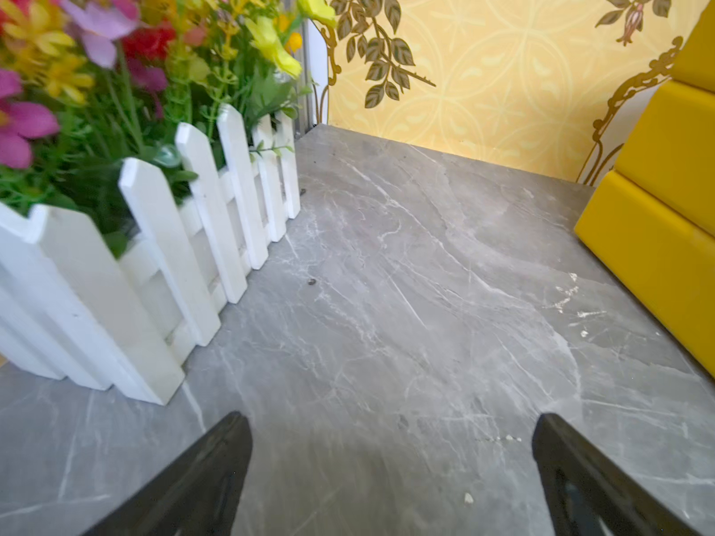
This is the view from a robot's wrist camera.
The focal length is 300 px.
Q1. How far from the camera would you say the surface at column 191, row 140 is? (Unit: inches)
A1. 6.3 in

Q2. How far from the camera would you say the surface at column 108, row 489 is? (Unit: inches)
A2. 6.4 in

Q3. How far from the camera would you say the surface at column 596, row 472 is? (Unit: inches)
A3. 2.5 in

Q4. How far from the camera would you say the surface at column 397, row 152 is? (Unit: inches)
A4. 17.5 in

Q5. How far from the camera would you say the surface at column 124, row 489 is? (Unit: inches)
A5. 6.4 in

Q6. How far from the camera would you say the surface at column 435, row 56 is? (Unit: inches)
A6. 16.4 in

